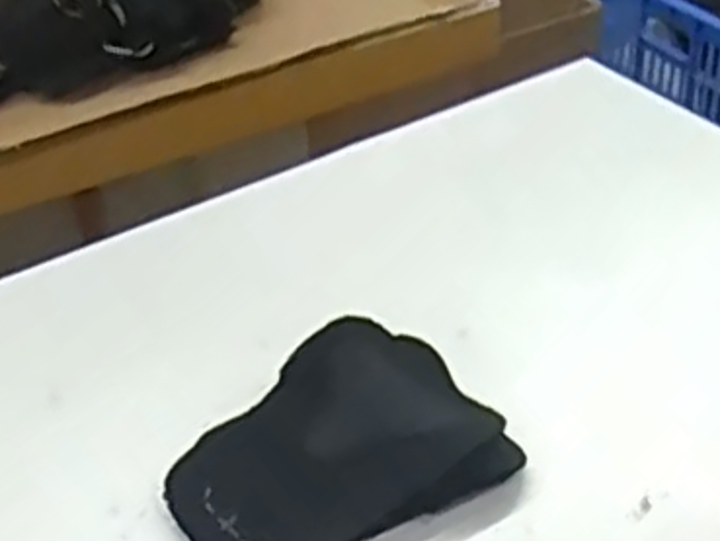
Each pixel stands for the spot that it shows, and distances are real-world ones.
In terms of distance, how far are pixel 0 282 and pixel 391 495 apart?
0.271 m

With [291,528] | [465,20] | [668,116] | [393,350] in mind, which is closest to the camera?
[291,528]

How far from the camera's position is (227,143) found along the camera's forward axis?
809mm

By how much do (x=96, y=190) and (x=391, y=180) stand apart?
22.4 centimetres

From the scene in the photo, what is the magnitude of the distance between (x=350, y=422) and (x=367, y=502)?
0.137 ft

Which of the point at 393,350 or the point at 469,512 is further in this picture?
the point at 393,350

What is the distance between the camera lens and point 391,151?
69.7cm

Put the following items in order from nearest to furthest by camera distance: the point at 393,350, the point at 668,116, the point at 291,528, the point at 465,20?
the point at 291,528, the point at 393,350, the point at 668,116, the point at 465,20

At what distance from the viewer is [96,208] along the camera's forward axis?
0.795 metres

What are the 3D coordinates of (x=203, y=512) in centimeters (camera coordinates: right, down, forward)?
(-6.6, 10.2, 46.3)

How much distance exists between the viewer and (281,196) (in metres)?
0.658

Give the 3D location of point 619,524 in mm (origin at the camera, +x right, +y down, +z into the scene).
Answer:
(111, 109, 462)

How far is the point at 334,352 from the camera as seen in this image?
51.7 centimetres

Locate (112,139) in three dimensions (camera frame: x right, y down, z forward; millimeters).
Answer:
(-168, -89, 745)

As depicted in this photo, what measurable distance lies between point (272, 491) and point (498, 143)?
333 mm

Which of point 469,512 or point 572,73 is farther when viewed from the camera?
point 572,73

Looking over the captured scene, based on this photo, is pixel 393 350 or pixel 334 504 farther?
pixel 393 350

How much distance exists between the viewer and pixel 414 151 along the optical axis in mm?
701

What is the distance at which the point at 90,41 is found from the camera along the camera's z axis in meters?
0.748

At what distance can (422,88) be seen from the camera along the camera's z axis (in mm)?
872

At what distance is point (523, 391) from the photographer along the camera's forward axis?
1.717 feet

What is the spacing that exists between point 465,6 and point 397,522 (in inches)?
18.93

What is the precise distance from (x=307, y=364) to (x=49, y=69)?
34.8 centimetres
